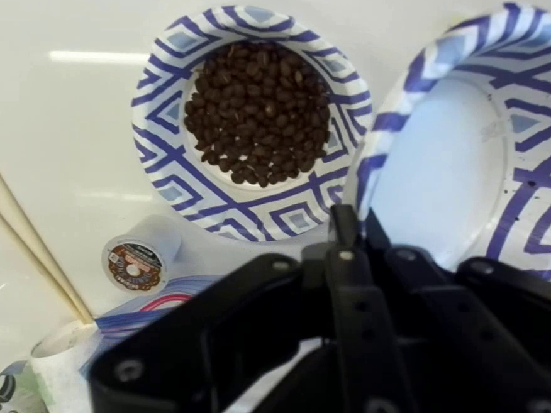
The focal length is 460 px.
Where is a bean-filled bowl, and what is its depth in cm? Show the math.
Position in the image: (253, 112)
Edges: (206, 229), (286, 16)
Apparent size = √((286 − 206)² + (229 − 16)²) = 228 px
Actual size ≈ 14.5 cm
Distance from the camera = focal length × actual size ÷ apparent size = 460 × 14.5 ÷ 228 = 29.3 cm
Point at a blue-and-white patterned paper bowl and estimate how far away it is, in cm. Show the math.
Position in the image: (248, 212)
Edges: (206, 229), (287, 16)
Apparent size = √((287 − 206)² + (229 − 16)²) = 228 px
Actual size ≈ 14.5 cm
Distance from the camera = focal length × actual size ÷ apparent size = 460 × 14.5 ÷ 228 = 29.3 cm
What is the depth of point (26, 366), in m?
0.420
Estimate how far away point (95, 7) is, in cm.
30.3
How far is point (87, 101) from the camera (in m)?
0.328
